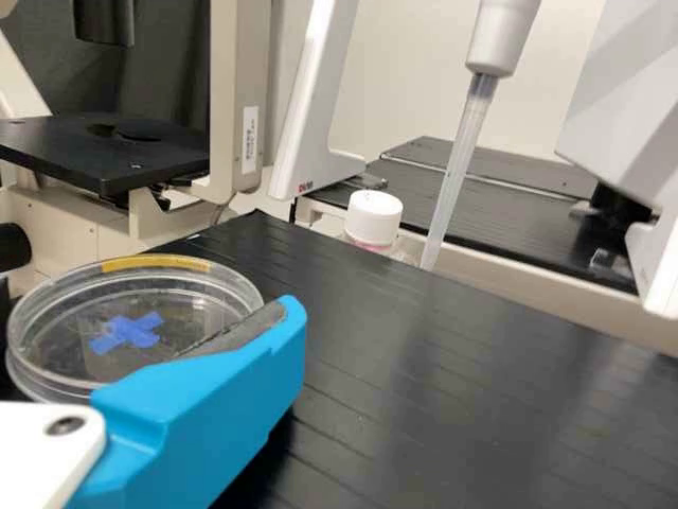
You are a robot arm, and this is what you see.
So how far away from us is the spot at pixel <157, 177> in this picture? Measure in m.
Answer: Roughly 0.351 meters from the viewpoint.
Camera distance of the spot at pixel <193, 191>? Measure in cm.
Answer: About 37.7 centimeters from the camera.
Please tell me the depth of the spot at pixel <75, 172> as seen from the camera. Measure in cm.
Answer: The camera is 32.0 centimeters from the spot at pixel <75, 172>.
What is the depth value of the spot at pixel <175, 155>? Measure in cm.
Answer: Around 38.4 centimeters.
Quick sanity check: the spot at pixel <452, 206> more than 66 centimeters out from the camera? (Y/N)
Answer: N
